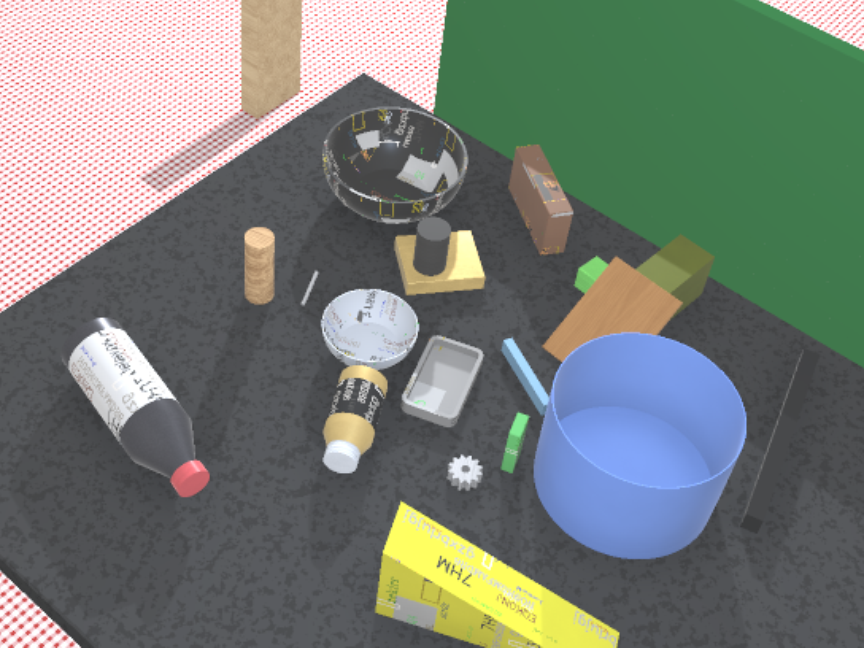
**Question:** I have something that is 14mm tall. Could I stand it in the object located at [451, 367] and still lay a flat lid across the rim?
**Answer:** No

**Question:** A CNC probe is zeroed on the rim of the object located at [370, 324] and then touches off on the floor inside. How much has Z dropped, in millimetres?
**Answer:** 30mm

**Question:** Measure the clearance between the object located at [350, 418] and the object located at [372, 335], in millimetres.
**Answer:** 12mm

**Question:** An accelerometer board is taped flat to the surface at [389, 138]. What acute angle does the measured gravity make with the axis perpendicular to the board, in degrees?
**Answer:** 57 degrees

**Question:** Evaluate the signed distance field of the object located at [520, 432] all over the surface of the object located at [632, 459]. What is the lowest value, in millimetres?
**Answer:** 13mm

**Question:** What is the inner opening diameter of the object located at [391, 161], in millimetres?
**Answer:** 145mm

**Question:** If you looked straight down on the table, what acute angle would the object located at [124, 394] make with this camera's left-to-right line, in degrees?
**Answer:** 52 degrees

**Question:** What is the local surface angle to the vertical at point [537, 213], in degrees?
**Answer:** 1 degree

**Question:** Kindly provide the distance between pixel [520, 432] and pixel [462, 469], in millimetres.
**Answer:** 66mm

